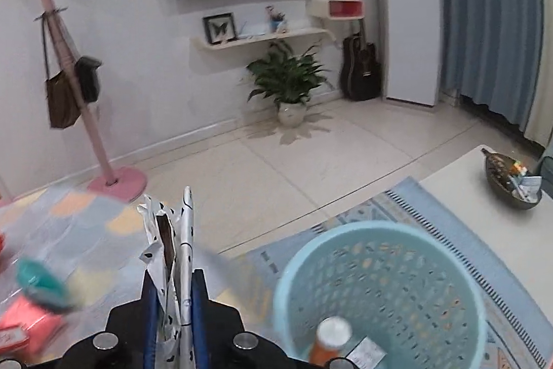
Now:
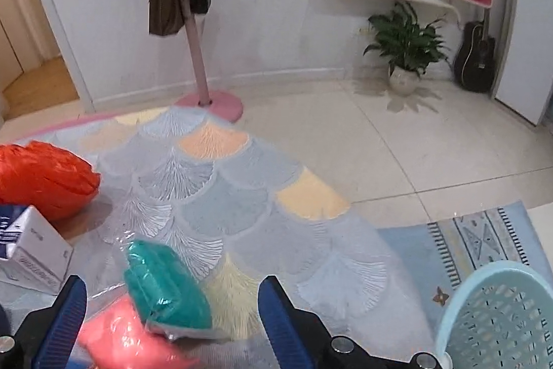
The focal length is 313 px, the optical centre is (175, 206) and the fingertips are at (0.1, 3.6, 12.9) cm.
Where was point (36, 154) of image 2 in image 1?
out of view
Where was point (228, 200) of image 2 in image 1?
[80, 236]
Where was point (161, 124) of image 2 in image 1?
[43, 199]
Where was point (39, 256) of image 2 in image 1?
out of view
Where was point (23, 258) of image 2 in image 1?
out of view
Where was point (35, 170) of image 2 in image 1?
out of view
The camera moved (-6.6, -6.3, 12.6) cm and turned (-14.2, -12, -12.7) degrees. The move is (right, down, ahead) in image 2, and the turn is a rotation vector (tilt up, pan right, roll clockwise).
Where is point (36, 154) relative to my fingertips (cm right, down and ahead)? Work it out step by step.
Match in image 1: out of view, so can't triangulate
Estimated depth ≈ 17.0 cm
Right of the camera ≈ -8.2 cm
Down from the camera ≈ -3.1 cm
Offset = (right, down, depth) − fingertips = (-8.2, -3.1, 17.0) − (0.1, 3.6, 12.9) = (-8.3, -6.7, 4.1) cm
Would the fingertips close on that exact spot? no
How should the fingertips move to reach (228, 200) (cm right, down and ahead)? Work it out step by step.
Match in image 1: (80, 236)
Lens distortion: too large to triangulate
Estimated depth ≈ 21.4 cm
Right of the camera = (x − centre x) × depth ÷ focal length = (228 − 175) × 21.4 ÷ 313 = 3.6 cm
Down from the camera = (y − centre y) × depth ÷ focal length = (200 − 206) × 21.4 ÷ 313 = -0.4 cm
Offset = (right, down, depth) − fingertips = (3.6, -0.4, 21.4) − (0.1, 3.6, 12.9) = (3.5, -4.0, 8.5) cm
Would the fingertips close on that exact spot? no
